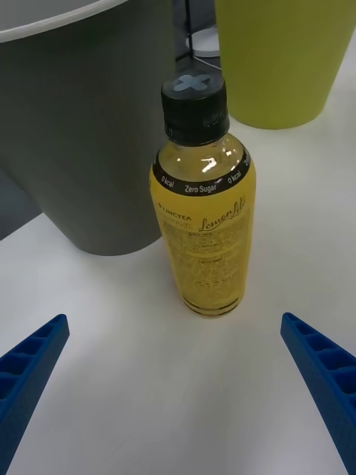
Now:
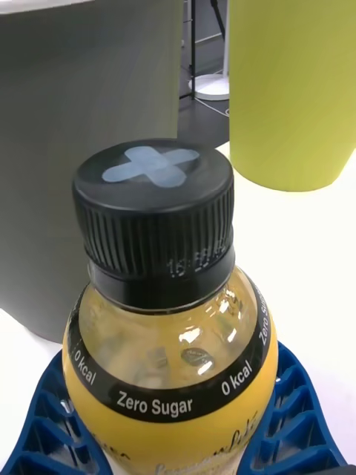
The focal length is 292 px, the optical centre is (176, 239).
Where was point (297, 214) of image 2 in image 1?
[281, 147]
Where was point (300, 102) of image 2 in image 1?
[273, 48]
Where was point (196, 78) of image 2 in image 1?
[193, 35]
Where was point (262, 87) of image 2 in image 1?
[241, 38]
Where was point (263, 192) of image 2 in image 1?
[253, 132]
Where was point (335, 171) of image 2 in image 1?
[314, 106]
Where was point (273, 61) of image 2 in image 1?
[247, 14]
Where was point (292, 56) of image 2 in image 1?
[261, 8]
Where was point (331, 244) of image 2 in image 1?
[309, 166]
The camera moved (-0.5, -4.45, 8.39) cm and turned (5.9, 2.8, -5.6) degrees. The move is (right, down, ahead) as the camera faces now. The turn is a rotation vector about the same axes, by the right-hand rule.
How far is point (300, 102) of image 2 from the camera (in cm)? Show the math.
Match in image 1: (273, 48)
Lens distortion: small
With the camera's turn undone = (273, 48) rotated by (-5.9, -2.8, 5.6) degrees = (268, 100)
Parallax in x = 268 - 300 = -32 px
Pixels from centre = 268 - 176 = 92 px
Depth = (focal length · move right - pixels from centre · move ahead) / parallax = (292 · (-0.5) - 92 · 8.39) / (-32) = (-146 - 771.88) / (-32) = -917.88 / (-32) = 28.7 cm
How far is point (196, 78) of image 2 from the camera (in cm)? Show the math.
Match in image 1: (193, 35)
Lens distortion: small
With the camera's turn undone = (193, 35) rotated by (-5.9, -2.8, 5.6) degrees = (195, 79)
Parallax in x = 195 - 196 = -1 px, too small to triangulate
Depth by eye ≈ 245.6 cm
